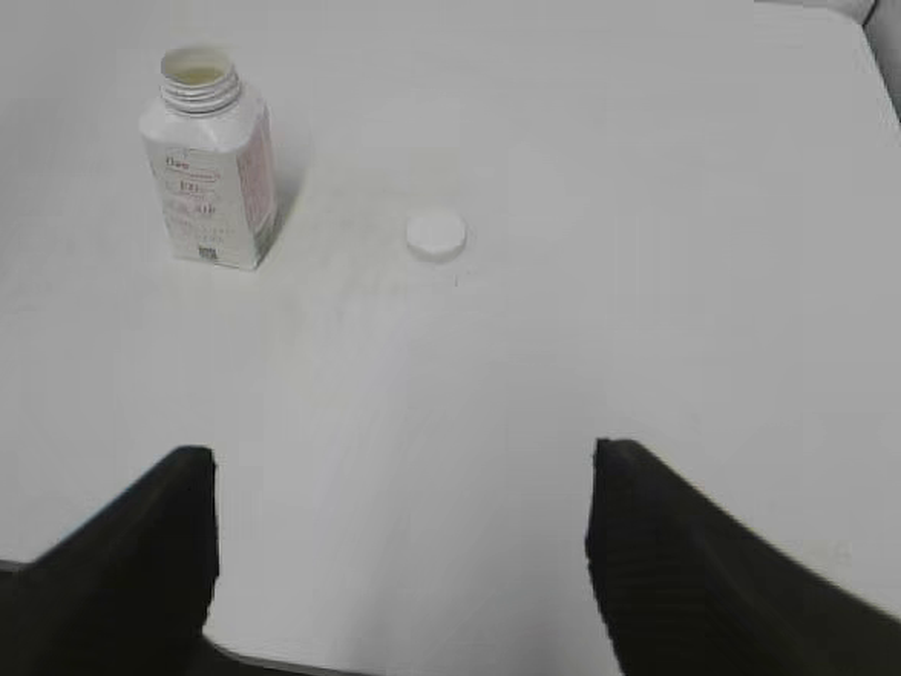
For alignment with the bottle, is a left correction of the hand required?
yes
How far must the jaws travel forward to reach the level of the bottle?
28.2 cm
